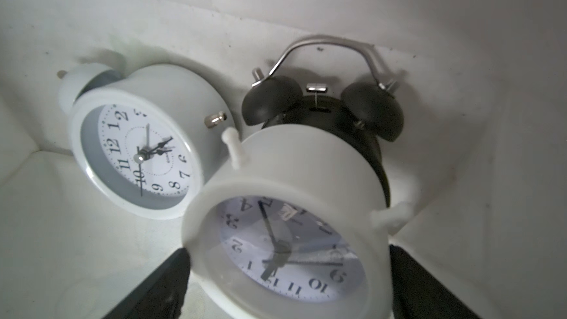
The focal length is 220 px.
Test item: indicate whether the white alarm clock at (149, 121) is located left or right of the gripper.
Left, that's it.
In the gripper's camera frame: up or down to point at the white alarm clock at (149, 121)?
Up.
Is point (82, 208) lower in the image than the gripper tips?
No.
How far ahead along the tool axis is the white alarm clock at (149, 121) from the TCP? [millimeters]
Roughly 53 mm.
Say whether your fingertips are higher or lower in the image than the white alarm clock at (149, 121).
In the image, the fingertips appear lower than the white alarm clock at (149, 121).
